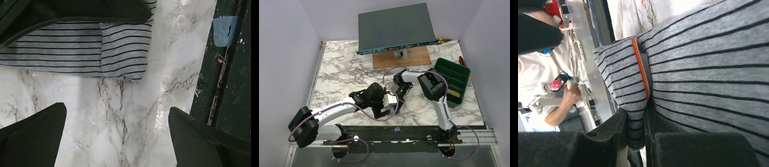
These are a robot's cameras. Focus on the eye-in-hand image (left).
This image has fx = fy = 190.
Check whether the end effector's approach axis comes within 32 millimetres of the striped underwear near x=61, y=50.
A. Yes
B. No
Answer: B
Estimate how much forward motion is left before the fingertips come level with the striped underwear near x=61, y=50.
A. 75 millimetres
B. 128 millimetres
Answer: A
